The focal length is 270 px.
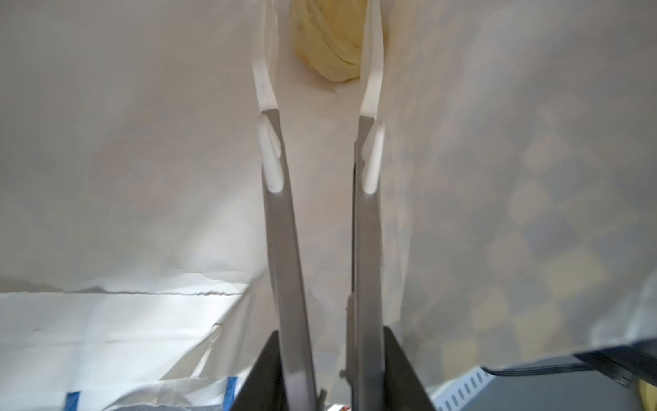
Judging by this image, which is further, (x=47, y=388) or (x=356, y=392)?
(x=47, y=388)

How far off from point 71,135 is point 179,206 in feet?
0.299

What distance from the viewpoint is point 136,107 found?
213 millimetres

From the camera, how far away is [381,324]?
0.076 meters

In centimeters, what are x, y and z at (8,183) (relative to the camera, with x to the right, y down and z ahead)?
(-23.5, -1.6, 19.2)

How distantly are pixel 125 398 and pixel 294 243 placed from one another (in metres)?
0.276

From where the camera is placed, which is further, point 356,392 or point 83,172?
point 83,172

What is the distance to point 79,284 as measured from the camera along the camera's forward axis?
0.215 metres

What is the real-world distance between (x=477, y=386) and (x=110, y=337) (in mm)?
423

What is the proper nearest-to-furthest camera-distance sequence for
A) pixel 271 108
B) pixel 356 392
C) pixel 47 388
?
pixel 356 392
pixel 271 108
pixel 47 388

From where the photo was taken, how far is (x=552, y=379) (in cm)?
40.9

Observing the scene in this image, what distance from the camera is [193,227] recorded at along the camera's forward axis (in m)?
0.238

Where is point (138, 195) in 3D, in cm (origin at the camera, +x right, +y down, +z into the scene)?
(-15.9, -0.8, 22.1)

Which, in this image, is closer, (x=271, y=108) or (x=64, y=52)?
(x=271, y=108)

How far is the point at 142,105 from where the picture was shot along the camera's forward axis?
214mm

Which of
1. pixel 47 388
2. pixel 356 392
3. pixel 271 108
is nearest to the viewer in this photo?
pixel 356 392

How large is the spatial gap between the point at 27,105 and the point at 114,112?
0.178 ft

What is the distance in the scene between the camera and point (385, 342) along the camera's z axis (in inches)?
3.36

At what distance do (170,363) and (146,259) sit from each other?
0.308 feet

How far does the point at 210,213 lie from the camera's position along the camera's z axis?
240 mm

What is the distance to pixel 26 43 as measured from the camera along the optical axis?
187mm

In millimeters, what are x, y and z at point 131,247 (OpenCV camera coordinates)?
(-166, 33, 224)

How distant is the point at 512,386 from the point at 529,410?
0.055 meters
